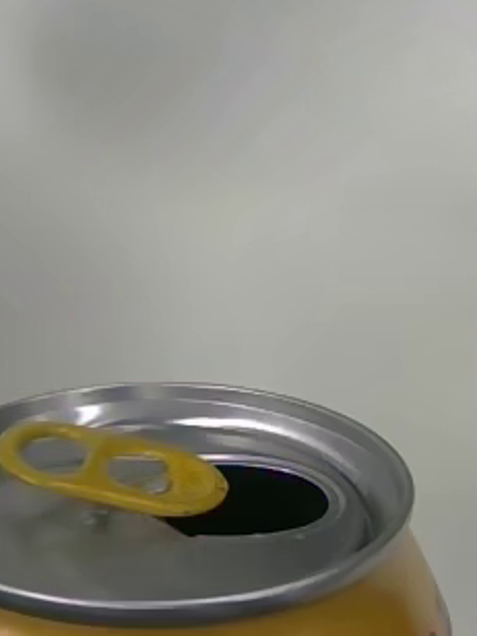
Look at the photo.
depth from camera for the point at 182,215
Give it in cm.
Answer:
47.4 centimetres
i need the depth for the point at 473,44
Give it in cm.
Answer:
48.6 centimetres
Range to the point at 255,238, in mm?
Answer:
458 millimetres
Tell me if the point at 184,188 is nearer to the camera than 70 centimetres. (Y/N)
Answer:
Y
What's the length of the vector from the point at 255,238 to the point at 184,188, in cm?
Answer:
5.6 centimetres
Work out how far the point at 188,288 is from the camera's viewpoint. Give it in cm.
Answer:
45.1 centimetres
